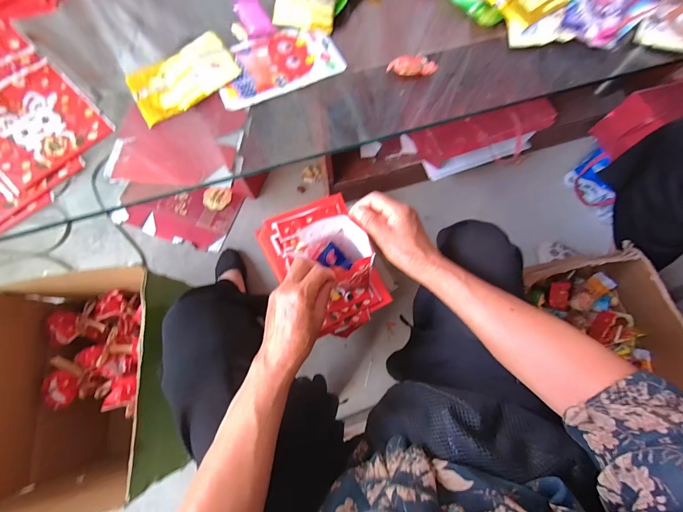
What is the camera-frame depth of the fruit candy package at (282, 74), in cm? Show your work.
Edges: (218, 91), (337, 48)
Physical span parallel to the image plane ~ 19.2 cm
Span in the image = sqrt((337 - 218)**2 + (91 - 48)**2) = 127 px
Focal length ~ 290 px
Depth = focal length * physical span / span in the image = 290 * 19.2 / 127 = 43.8 cm
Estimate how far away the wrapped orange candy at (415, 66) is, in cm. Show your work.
Edges: (387, 66), (438, 66)
Physical span parallel to the image plane ~ 7.5 cm
Span in the image = 438 - 387 = 51 px
Depth = focal length * physical span / span in the image = 290 * 7.5 / 51 = 42.6 cm
